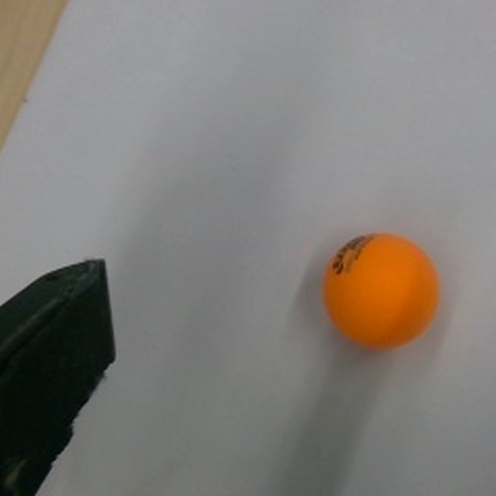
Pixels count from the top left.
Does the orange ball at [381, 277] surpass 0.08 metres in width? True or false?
false
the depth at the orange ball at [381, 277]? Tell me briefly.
0.144 metres, roughly.
